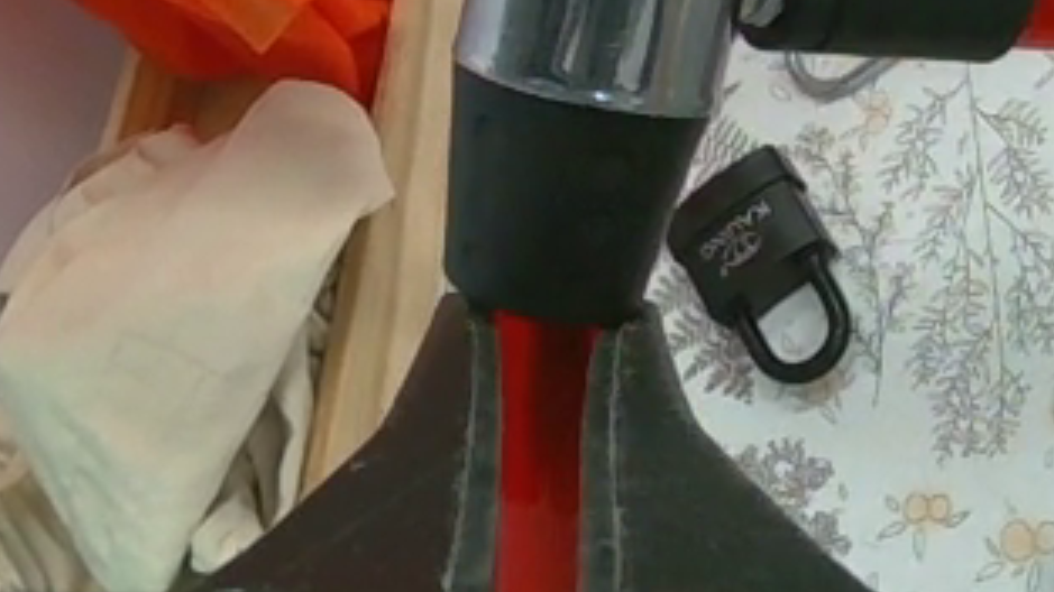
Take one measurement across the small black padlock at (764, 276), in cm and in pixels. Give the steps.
Actual size ≈ 5.1 cm
Edges: (708, 312), (825, 239)
Apparent size = sqrt((825 - 708)^2 + (312 - 239)^2) = 138 px
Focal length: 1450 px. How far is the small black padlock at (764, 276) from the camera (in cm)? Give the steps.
Distance from the camera = focal length * actual size / apparent size = 1450 * 5.1 / 138 = 53.6 cm
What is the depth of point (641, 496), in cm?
9.3
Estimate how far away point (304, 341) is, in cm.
59.8
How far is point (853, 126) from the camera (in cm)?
56.5
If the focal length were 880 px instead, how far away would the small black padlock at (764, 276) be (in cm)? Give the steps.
Distance from the camera = focal length * actual size / apparent size = 880 * 5.1 / 138 = 32.5 cm
